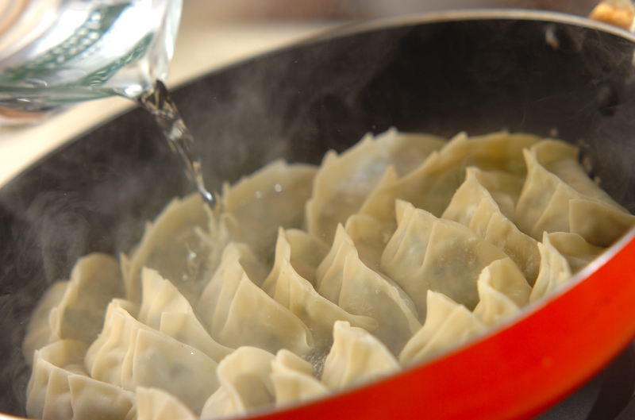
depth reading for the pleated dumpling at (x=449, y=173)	32.8 cm
